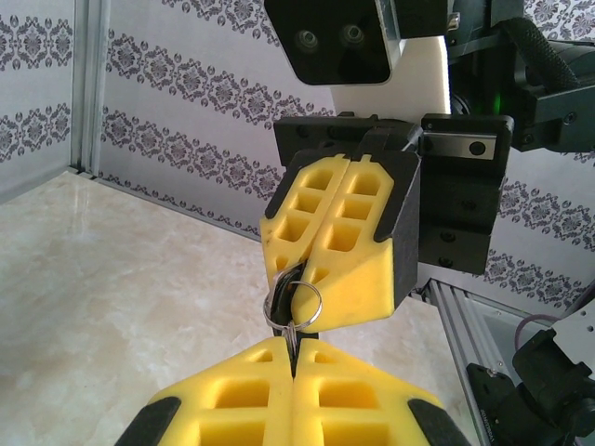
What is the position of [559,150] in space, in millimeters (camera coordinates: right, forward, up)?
(153, 206, 43)

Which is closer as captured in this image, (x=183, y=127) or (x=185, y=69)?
(x=185, y=69)

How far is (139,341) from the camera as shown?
1.333 ft

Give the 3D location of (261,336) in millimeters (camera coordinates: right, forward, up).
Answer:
(-38, 467, -141)

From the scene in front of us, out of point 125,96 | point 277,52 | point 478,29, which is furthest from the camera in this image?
point 125,96

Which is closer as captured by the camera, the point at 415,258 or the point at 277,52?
the point at 415,258

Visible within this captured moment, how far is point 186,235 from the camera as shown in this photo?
598 millimetres

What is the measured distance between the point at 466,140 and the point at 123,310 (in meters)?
0.417

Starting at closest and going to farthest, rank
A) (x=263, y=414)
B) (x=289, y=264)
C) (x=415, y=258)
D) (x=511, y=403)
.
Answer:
(x=263, y=414) < (x=289, y=264) < (x=415, y=258) < (x=511, y=403)

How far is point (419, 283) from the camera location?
0.733 meters

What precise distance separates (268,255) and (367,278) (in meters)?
0.036

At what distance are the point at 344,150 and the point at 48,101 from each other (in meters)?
0.635

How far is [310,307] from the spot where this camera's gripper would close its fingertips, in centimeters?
2.5

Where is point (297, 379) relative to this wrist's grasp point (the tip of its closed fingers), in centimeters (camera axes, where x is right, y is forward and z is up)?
(0.0, -2.3, 0.4)

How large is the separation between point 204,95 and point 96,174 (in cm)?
28.3

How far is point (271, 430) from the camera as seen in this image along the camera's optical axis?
5.6 centimetres

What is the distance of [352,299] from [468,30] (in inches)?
6.15

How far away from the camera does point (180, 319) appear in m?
0.450

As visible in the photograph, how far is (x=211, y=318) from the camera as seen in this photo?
0.467 meters

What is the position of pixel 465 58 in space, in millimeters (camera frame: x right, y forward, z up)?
(98, 205, 95)

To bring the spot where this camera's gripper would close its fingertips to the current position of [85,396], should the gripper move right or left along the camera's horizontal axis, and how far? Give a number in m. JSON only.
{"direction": "left", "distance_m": 0.193}

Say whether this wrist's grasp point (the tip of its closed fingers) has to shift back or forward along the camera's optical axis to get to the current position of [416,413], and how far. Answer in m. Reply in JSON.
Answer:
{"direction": "back", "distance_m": 0.034}

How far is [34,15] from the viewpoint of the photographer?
0.510 metres

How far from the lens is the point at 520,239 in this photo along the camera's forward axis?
669 mm

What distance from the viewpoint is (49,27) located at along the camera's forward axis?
0.542 m

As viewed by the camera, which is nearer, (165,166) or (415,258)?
(415,258)

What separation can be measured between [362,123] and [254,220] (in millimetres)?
590
